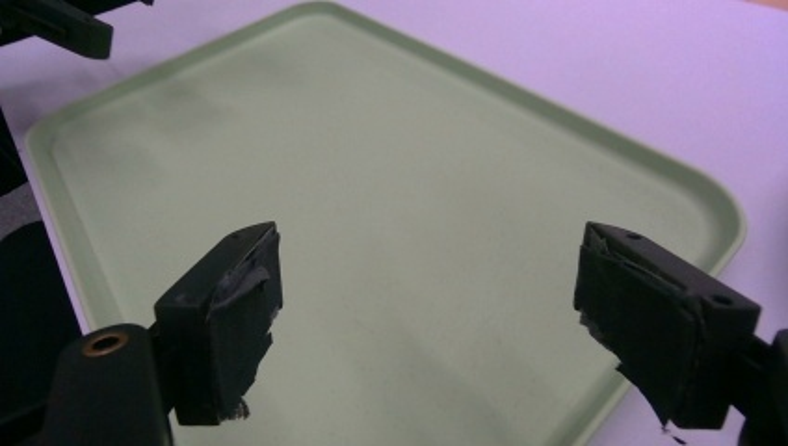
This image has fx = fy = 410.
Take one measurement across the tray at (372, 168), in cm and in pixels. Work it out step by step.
Physical span ≈ 36.0 cm
Edges: (51, 223), (742, 223)
Apparent span = 742 - 51 = 691 px
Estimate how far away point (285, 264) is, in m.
0.21
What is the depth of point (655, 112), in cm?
25.5
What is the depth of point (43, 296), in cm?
21.4
